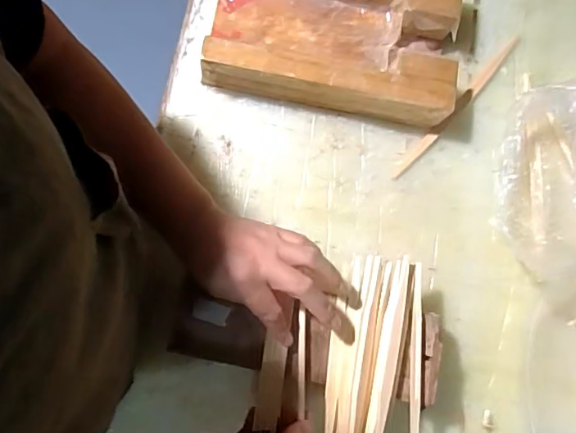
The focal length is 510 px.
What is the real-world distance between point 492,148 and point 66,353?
0.51 meters

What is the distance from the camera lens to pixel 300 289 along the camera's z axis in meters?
0.42

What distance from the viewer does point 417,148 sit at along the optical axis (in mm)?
589

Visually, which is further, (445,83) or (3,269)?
(445,83)

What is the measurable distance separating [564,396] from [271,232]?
363mm

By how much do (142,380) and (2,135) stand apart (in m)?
0.35

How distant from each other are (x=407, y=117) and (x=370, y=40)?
10.4 centimetres

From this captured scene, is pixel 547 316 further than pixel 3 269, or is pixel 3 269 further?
pixel 547 316

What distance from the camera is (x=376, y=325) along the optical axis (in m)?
0.49

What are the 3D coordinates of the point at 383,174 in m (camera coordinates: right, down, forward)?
(0.105, -0.049, 0.581)

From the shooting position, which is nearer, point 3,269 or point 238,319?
point 3,269

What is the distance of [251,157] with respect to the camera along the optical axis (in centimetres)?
55.4

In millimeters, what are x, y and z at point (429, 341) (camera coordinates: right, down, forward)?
(131, 116, 499)

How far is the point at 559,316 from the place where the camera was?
0.58 metres

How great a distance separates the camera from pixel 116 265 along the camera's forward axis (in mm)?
317

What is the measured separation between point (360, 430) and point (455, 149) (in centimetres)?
32.2

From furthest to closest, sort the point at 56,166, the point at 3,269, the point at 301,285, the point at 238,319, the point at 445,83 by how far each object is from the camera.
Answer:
the point at 445,83 → the point at 238,319 → the point at 301,285 → the point at 56,166 → the point at 3,269

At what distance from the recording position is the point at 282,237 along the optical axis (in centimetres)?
44.4

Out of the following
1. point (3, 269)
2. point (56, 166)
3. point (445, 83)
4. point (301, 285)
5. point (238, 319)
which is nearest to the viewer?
point (3, 269)

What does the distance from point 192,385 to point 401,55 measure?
0.41 meters

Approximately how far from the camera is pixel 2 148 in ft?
0.69

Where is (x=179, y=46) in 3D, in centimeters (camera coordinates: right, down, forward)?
(-13.1, -20.4, 58.4)

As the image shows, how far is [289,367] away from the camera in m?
0.48
